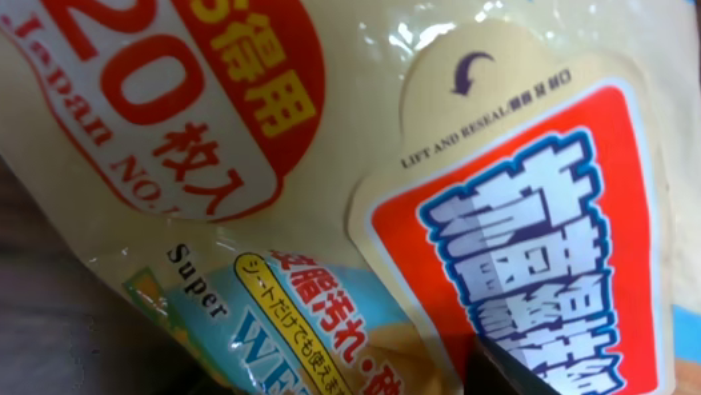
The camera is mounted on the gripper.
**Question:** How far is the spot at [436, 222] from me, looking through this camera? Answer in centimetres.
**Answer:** Roughly 7.2 centimetres

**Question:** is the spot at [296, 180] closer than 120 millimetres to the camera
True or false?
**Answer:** True

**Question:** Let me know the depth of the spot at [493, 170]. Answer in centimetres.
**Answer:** Roughly 6.8 centimetres

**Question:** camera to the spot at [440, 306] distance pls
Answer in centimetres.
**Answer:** Roughly 8.0 centimetres

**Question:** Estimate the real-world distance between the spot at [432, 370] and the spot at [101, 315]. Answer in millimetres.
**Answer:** Roughly 67 millimetres

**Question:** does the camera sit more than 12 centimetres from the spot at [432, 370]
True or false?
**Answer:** False

